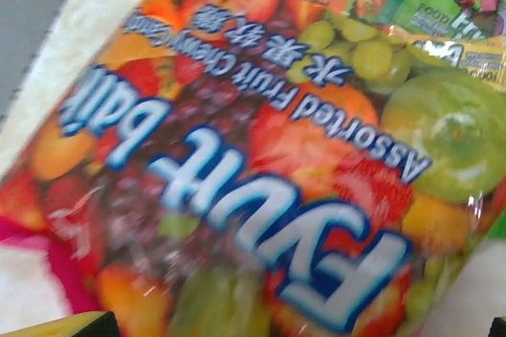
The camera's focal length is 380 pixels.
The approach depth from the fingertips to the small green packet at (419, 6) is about 0.08 meters.
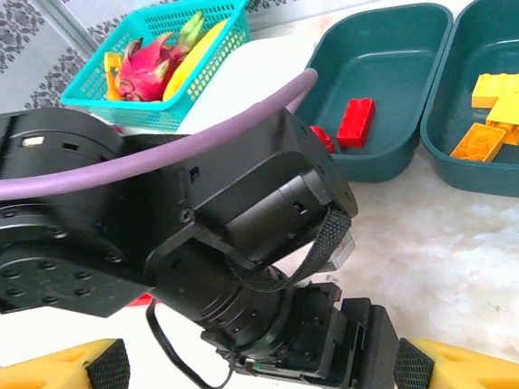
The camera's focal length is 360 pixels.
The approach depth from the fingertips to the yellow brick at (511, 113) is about 0.29 meters.
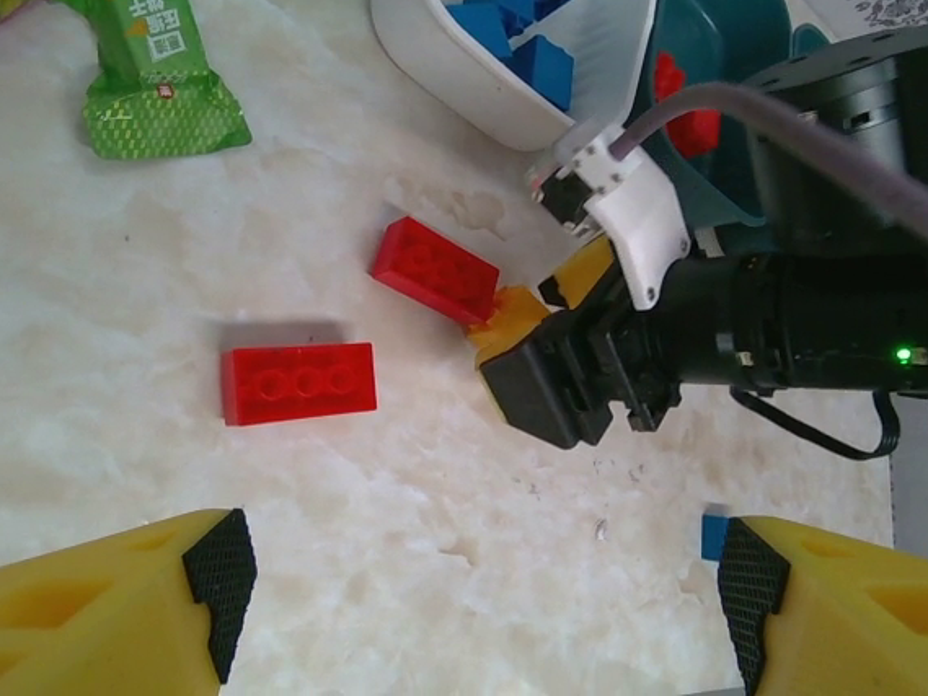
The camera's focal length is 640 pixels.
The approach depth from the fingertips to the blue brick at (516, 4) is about 0.35 meters.
